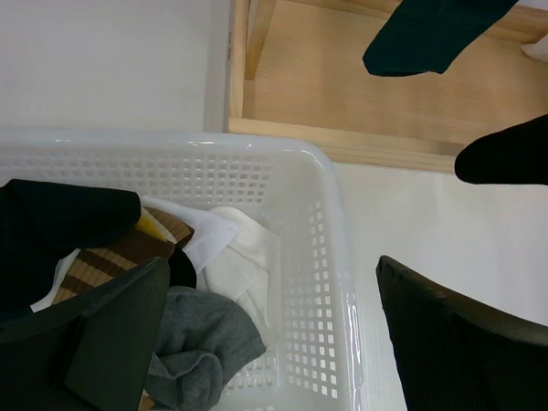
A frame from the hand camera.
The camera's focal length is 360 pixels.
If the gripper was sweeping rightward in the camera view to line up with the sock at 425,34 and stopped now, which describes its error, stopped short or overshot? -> stopped short
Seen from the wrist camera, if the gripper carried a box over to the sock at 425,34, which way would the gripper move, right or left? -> right
